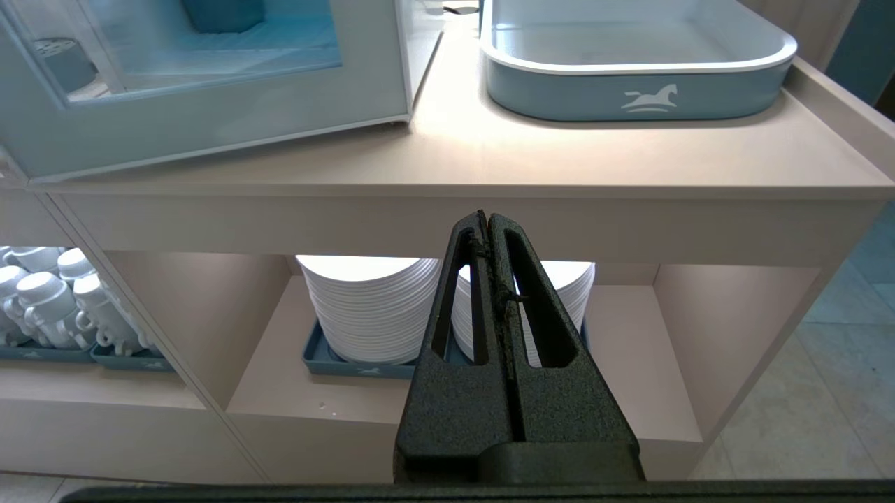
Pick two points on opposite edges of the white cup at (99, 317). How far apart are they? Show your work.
Physical size ~ 16.2 cm
Opposite edges: (75, 283), (125, 355)
Size in pixels = sqrt((125 - 75)**2 + (355 - 283)**2) = 88 px
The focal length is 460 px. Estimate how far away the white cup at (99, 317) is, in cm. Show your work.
Depth = focal length * physical size / size in pixels = 460 * 16.2 / 88 = 84.7 cm
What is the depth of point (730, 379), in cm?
65.6
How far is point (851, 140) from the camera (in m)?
0.436
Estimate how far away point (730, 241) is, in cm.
44.5
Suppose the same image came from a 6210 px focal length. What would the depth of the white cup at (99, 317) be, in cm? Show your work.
Depth = focal length * physical size / size in pixels = 6210 * 16.2 / 88 = 1143.2 cm
